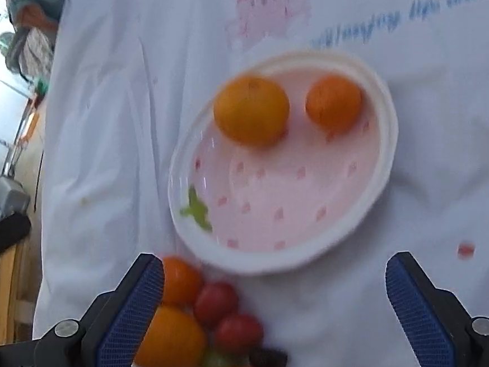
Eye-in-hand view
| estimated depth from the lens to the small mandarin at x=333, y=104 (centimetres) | 25 |
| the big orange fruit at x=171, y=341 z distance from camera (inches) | 8 |
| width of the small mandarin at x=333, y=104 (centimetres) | 5 |
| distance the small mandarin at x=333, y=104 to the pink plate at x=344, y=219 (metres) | 0.09 |
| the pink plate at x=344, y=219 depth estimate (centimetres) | 21 |
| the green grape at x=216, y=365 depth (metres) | 0.21 |
